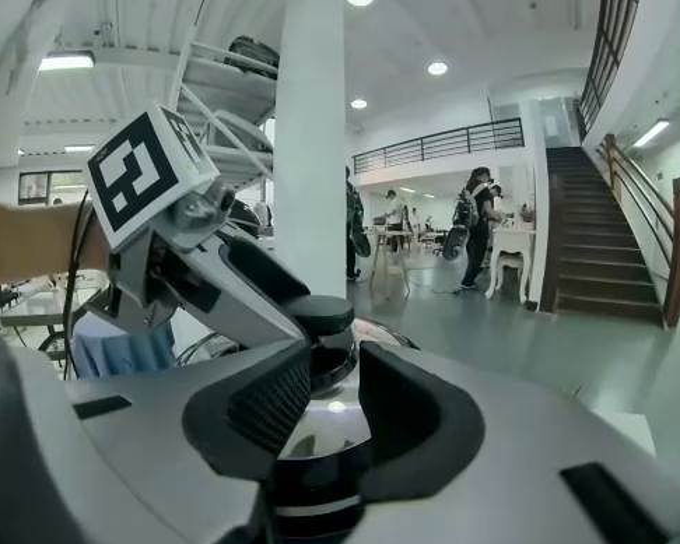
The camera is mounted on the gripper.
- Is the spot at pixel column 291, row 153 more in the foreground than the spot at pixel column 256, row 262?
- no
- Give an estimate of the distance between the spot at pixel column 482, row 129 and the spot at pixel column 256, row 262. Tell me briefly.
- About 709.0 cm, straight-line.
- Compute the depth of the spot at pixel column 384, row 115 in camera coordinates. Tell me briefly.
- Roughly 612.0 cm.
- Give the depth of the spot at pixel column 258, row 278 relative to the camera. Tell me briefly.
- Estimated at 19.7 cm.
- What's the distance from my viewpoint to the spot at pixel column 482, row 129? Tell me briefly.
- Its depth is about 446.3 cm.
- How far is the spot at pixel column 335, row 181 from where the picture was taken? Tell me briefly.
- Estimated at 83.5 cm.
